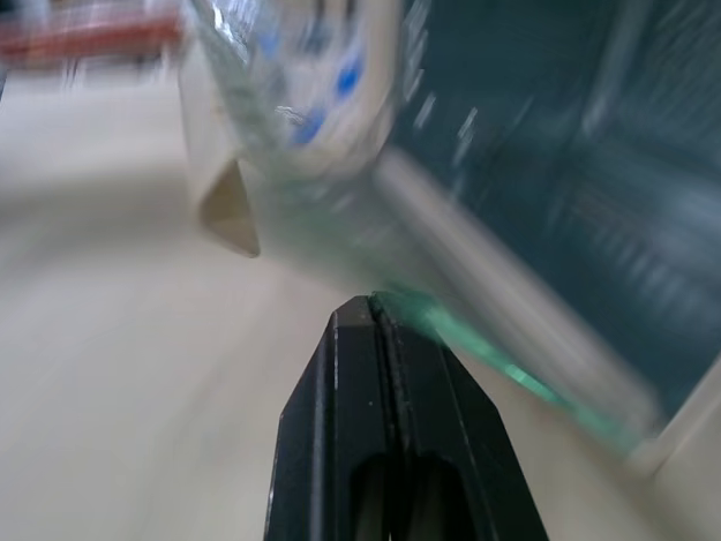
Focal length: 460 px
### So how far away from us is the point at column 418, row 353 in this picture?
I'd say 7.2 centimetres.

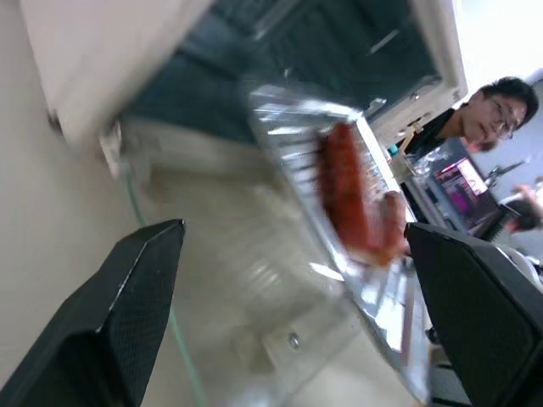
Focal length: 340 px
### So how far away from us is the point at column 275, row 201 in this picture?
I'd say 30.9 centimetres.

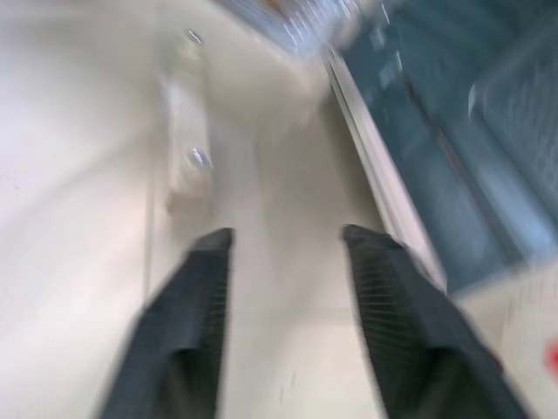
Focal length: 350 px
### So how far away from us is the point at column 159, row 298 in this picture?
I'd say 6.7 centimetres.

